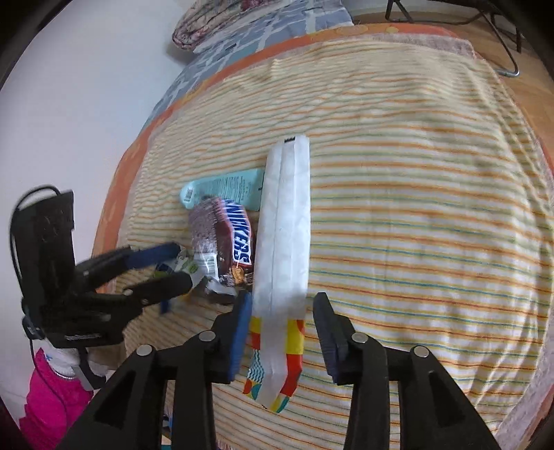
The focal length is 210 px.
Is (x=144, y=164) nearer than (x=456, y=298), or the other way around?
(x=456, y=298)

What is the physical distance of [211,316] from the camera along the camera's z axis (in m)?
0.171

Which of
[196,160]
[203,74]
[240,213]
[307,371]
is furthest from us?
[203,74]

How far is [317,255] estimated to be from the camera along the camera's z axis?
14.1cm

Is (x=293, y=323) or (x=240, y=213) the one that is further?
(x=240, y=213)

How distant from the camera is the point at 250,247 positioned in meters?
0.147

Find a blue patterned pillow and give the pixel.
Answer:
(262, 24)

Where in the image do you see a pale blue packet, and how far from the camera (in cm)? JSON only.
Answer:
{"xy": [225, 187], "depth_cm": 18.9}

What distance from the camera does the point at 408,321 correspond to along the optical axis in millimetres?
101

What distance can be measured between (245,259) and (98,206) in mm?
931

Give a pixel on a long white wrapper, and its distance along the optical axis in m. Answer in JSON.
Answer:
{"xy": [285, 221], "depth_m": 0.129}

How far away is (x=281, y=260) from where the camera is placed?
0.123 m

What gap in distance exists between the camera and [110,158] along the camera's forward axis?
684 mm

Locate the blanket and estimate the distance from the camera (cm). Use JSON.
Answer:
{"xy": [415, 207], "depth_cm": 11.6}

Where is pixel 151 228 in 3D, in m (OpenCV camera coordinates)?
(-0.180, -0.017, 0.264)

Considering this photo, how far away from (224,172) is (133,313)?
160mm

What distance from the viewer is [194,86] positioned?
525 mm

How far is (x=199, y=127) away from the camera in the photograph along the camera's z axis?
0.903 ft

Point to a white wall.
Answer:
(86, 86)

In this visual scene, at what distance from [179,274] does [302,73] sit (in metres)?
0.257

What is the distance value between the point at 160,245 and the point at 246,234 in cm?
10.5

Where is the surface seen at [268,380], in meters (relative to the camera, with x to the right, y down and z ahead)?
(-0.006, 0.084, 0.109)
